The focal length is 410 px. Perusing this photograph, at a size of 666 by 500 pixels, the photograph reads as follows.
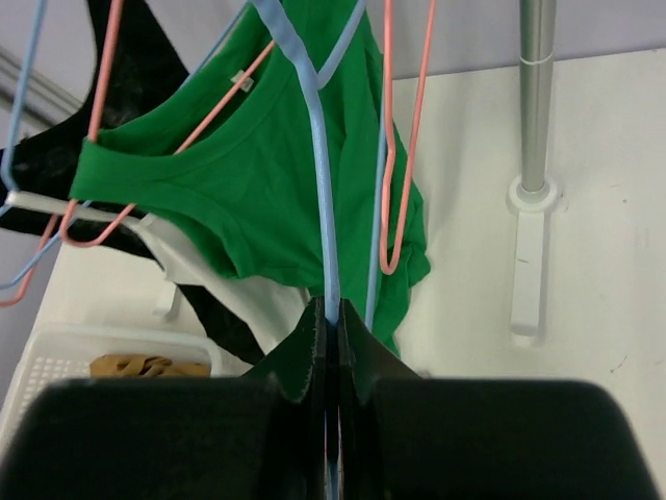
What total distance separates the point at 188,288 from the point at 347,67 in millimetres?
338

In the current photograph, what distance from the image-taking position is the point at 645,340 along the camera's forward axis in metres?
0.427

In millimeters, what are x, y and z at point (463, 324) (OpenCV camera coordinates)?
(154, 85, 495)

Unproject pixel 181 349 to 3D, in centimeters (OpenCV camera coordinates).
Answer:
(-20.2, 12.3, 52.6)

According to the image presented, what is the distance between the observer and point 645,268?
448 mm

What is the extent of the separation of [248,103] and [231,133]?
28 mm

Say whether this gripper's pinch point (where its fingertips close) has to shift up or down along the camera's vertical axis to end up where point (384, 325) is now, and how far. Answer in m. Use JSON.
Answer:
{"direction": "down", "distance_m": 0.066}

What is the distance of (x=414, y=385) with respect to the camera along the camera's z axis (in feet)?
0.111

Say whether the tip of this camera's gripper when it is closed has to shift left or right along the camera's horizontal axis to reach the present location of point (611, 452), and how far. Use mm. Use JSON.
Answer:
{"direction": "right", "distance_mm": 22}

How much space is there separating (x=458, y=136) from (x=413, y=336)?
0.288 metres

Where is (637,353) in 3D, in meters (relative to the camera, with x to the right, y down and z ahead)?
(0.318, 0.105, 0.426)

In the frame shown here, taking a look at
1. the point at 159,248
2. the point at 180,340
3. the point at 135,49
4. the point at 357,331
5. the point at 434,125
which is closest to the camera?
the point at 357,331

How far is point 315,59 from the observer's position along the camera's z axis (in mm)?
342

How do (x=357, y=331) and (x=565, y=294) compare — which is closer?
(x=357, y=331)

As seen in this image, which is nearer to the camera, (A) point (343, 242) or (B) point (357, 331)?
(B) point (357, 331)

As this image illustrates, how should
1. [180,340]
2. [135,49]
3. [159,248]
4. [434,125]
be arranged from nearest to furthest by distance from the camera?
[159,248] → [135,49] → [180,340] → [434,125]

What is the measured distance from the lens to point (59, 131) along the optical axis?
33.2cm

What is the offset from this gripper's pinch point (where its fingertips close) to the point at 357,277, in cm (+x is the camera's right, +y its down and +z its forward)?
(2.6, 0.8, 33.3)

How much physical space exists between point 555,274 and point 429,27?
0.346m

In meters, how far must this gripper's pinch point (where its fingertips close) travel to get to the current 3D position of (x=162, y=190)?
0.231

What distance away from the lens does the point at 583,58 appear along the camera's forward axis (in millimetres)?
549

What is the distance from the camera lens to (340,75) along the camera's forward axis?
36.1 cm

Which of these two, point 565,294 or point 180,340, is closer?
point 565,294

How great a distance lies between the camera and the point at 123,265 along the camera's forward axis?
72.2 centimetres

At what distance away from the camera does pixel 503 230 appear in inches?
20.25

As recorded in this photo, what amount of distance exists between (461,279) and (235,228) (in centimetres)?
28.7

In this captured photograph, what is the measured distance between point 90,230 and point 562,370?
1.611 feet
